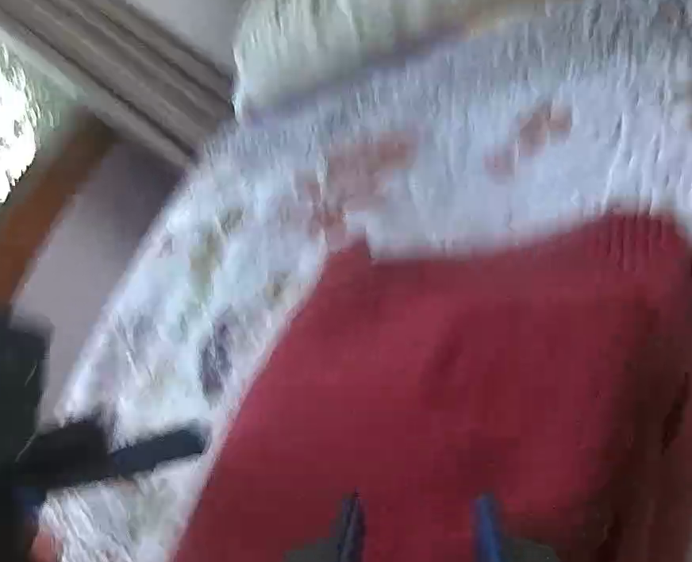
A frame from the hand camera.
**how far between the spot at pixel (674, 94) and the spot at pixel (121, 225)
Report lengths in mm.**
1401

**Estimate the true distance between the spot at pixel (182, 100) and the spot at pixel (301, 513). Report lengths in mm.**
1384

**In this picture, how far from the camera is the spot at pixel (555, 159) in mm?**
325

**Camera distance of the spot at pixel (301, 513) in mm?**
192

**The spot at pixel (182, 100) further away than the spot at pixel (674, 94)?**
Yes.

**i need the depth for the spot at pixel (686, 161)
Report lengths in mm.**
240

